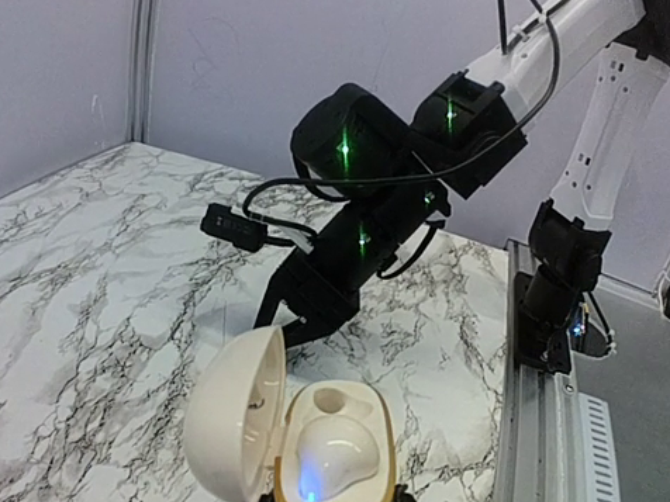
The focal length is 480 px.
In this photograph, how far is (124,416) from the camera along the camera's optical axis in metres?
0.329

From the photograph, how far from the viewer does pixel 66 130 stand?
0.705 m

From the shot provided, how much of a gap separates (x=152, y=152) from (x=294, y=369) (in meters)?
0.564

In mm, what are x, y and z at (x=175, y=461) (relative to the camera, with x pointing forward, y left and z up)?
(306, 115, -151)

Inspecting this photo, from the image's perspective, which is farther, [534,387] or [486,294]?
[486,294]

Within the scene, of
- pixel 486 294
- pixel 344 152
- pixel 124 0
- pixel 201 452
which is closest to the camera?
pixel 201 452

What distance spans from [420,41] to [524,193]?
11.17 inches

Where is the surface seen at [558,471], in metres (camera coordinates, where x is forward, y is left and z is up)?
(0.353, -0.196, -0.191)

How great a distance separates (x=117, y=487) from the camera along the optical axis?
27.6 cm

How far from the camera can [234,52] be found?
30.05 inches

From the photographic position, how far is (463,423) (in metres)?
0.387

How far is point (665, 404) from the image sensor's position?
0.449m

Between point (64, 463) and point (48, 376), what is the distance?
93 millimetres

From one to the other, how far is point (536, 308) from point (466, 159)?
0.899ft

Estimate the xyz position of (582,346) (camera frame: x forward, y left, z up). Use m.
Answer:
(0.519, -0.302, -0.114)

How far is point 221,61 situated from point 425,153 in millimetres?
588

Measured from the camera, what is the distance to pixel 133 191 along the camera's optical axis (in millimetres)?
656

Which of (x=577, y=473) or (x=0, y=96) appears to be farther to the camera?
(x=0, y=96)

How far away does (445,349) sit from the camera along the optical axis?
471mm

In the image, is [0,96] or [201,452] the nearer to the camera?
[201,452]

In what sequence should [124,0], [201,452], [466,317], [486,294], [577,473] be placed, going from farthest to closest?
[124,0]
[486,294]
[466,317]
[577,473]
[201,452]

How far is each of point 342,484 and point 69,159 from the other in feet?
2.725

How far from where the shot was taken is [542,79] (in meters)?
0.335
